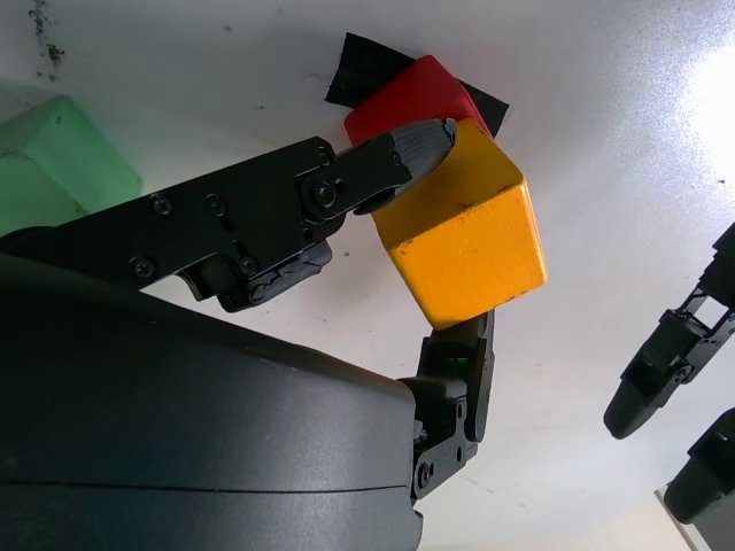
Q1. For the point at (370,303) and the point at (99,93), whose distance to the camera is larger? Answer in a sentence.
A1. In terms of distance to the camera, between the point at (370,303) and the point at (99,93) the larger belongs to the point at (370,303).

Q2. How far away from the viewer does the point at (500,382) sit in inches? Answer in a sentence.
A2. Measured from the camera, the point at (500,382) is 15.1 inches away.

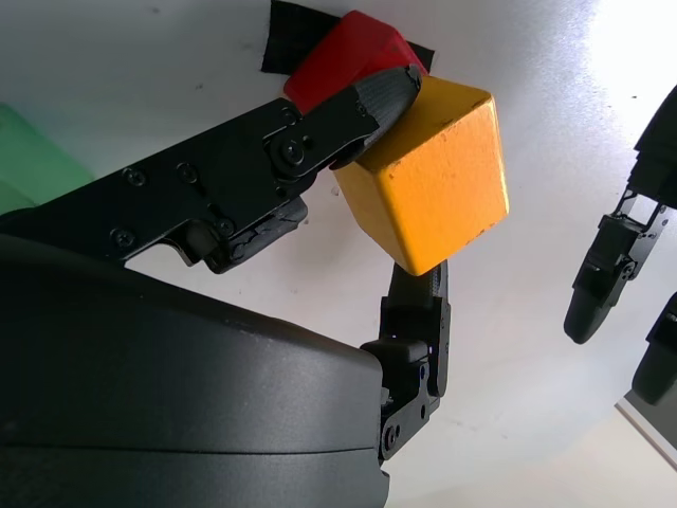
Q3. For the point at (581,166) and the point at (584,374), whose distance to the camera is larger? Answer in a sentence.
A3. In terms of distance to the camera, between the point at (581,166) and the point at (584,374) the larger belongs to the point at (584,374).

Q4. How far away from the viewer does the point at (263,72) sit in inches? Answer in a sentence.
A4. Measured from the camera, the point at (263,72) is 7.5 inches away.

